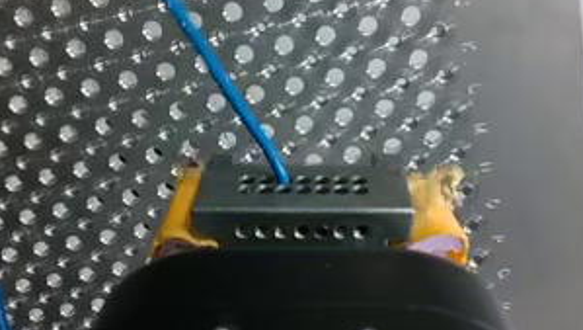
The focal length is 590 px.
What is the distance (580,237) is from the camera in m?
0.321

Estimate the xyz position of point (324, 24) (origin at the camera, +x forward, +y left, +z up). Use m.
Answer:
(0.291, -0.016, 0.070)

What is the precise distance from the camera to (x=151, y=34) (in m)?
0.287

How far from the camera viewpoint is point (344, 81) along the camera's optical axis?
30.1 centimetres

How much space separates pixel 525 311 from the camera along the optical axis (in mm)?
340

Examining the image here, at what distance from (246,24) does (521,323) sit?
232 millimetres

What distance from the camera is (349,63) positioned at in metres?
0.299

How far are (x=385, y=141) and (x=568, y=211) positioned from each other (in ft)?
0.352

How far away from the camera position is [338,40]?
0.295 meters

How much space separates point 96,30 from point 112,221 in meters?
0.102

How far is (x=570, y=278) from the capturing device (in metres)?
0.330

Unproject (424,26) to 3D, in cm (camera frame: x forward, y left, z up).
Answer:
(29.4, -6.7, 7.0)

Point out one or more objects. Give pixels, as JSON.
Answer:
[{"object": "blue cable", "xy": [217, 73]}, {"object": "black connector", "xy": [299, 206]}]

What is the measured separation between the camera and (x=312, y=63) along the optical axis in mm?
295

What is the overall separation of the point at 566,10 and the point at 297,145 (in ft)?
0.482
